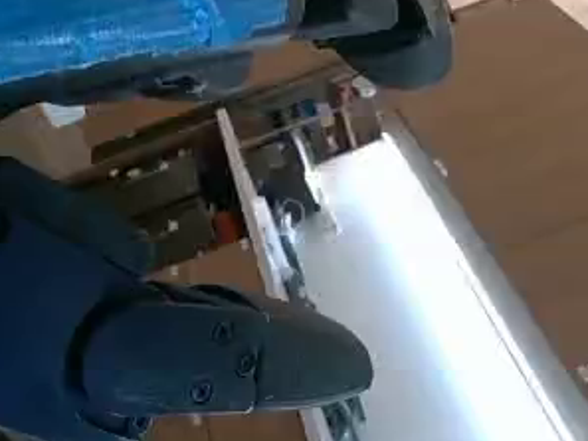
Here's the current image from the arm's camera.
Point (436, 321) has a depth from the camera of 2.77 m.
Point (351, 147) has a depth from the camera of 3.78 m.
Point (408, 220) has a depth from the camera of 3.21 m.
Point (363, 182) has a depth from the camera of 3.48 m.
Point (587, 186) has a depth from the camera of 2.35 m.
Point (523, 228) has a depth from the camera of 2.29 m.
